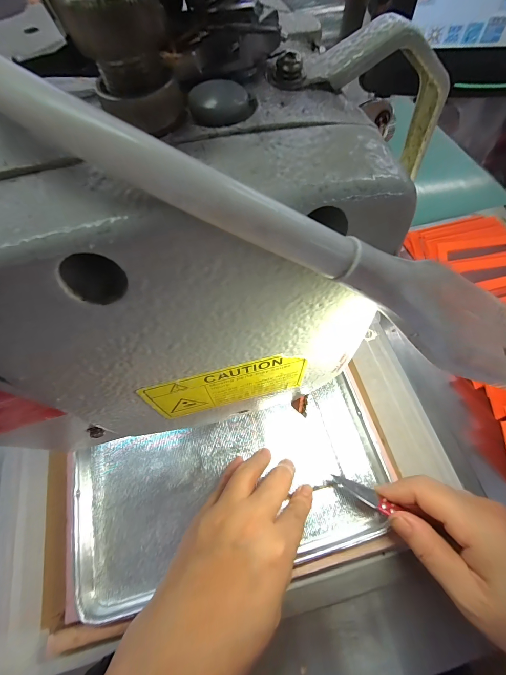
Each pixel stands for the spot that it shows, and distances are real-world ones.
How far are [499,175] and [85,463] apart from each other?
1.333 meters

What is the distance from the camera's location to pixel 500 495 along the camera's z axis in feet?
0.843

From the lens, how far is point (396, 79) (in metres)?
0.239

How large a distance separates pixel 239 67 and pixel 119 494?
11.89 inches

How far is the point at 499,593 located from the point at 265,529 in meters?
0.137

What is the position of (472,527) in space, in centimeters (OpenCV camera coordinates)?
(13.7, 11.9, 18.0)

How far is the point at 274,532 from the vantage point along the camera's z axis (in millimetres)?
185

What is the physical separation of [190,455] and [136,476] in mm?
50

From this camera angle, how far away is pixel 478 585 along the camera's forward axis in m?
0.174

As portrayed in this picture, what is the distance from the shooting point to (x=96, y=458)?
268 mm

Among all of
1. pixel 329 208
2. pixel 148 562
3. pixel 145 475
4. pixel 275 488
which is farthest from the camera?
pixel 145 475

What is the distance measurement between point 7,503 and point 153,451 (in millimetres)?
133

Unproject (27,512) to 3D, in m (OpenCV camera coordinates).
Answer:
(-0.200, 0.156, 0.256)

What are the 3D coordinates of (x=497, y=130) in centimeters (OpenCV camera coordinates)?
(71.8, -60.9, 84.7)

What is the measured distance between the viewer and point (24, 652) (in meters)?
0.214

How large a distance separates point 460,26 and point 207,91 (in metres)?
0.274

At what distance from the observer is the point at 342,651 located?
0.213 meters

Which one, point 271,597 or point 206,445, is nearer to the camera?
point 271,597

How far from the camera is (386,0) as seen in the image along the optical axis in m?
0.201

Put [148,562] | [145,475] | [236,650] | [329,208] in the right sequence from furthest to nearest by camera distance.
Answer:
[145,475] > [148,562] > [236,650] > [329,208]

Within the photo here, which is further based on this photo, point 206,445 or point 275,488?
point 206,445

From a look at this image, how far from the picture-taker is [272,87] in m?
0.071

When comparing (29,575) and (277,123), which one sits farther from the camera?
(29,575)
